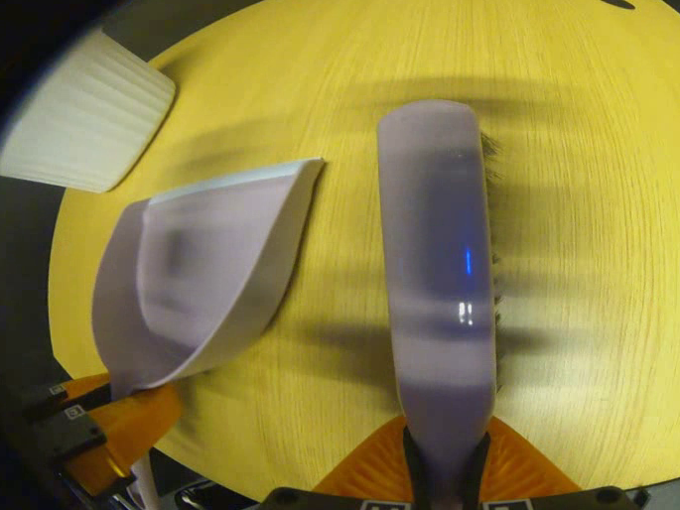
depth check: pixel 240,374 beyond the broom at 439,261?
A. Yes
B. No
A
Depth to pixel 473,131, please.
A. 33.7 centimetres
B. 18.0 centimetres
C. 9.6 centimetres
C
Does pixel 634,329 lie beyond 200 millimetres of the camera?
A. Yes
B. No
B
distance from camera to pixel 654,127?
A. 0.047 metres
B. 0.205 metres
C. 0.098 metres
C
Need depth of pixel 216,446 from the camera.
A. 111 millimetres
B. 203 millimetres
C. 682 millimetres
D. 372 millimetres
B
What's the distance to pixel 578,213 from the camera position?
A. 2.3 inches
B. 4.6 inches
B
